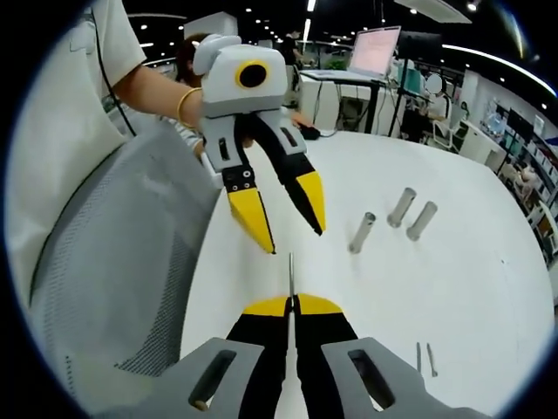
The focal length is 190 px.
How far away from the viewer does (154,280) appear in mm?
187

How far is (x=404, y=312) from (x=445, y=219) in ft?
0.725

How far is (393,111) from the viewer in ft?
4.911

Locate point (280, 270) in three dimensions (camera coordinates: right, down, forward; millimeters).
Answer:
(-8, 66, 208)

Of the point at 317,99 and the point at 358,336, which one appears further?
the point at 317,99

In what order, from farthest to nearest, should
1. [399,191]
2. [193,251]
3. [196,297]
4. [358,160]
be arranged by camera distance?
[358,160]
[399,191]
[193,251]
[196,297]

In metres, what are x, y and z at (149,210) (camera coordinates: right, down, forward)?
(-0.181, -0.004, 0.194)

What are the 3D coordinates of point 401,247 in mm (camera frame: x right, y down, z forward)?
(162, 48, 225)

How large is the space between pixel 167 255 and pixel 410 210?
15.50 inches

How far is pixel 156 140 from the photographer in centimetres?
20.2

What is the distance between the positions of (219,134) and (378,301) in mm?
236

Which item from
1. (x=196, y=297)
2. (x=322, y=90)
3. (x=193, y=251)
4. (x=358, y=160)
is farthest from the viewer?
(x=322, y=90)

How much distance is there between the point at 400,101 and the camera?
4.650ft

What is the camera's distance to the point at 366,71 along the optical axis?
494mm

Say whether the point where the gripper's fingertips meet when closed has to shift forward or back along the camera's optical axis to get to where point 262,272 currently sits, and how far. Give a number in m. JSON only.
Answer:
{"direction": "forward", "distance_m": 0.080}

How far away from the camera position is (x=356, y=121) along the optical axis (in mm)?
2003

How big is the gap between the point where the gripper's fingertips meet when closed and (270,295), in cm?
7.0

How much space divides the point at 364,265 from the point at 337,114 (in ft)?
6.389

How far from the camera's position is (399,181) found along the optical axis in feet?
1.097

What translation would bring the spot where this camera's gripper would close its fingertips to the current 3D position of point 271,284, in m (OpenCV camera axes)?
(-0.022, 0.017, 0.070)

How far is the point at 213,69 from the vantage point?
0.336ft

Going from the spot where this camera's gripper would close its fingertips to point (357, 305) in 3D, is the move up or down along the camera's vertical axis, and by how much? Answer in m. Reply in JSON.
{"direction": "down", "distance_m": 0.040}

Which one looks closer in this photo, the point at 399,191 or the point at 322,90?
the point at 399,191

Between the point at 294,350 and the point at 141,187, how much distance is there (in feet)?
0.855

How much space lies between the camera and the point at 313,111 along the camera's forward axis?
5.775 ft

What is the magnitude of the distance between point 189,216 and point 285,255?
0.159m
